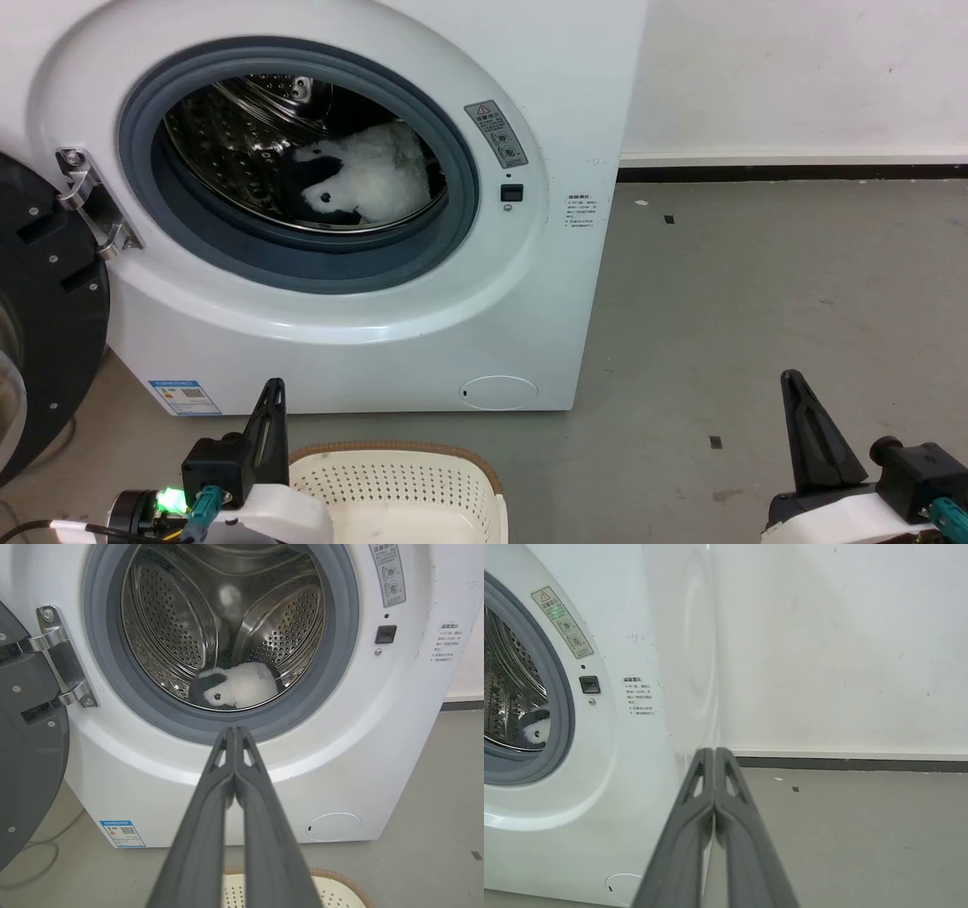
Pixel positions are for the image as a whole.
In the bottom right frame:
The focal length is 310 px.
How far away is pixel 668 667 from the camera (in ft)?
1.173

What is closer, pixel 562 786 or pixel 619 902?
pixel 562 786

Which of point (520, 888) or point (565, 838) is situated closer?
point (565, 838)

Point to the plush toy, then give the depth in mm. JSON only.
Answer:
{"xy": [534, 727], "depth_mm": 605}

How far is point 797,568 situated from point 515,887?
94.7 centimetres

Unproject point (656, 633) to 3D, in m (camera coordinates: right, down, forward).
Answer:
(-0.073, -0.096, 0.321)

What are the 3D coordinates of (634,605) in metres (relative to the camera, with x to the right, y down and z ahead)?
(-0.091, -0.120, 0.303)

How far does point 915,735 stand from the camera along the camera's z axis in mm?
904

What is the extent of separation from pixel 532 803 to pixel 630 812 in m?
0.187

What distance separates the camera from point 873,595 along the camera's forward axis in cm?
75.4

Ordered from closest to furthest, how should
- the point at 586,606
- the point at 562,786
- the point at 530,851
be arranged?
the point at 586,606 → the point at 562,786 → the point at 530,851

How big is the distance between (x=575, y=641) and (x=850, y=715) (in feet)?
2.516

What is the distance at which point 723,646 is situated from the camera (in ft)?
2.761

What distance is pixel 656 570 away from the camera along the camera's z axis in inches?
12.42

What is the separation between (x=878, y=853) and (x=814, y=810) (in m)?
0.184

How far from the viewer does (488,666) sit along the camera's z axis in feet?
1.987

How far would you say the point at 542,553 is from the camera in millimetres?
289

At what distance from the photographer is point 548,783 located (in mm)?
459
